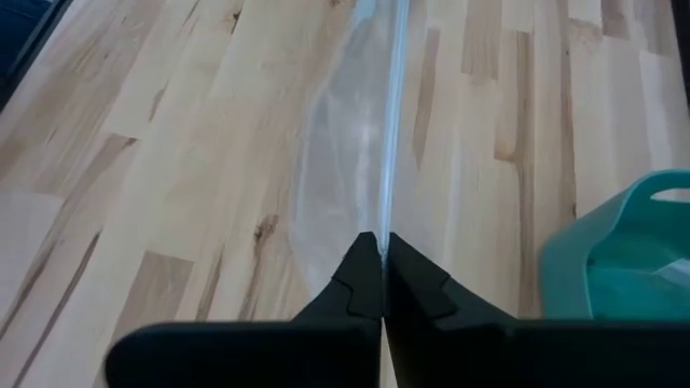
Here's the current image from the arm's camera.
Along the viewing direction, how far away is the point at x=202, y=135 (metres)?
Roughly 0.351 m.

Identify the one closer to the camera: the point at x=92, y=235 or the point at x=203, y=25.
The point at x=92, y=235.

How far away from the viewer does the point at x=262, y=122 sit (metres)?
Roughly 0.360 m.

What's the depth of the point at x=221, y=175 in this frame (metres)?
Roughly 0.338 m.

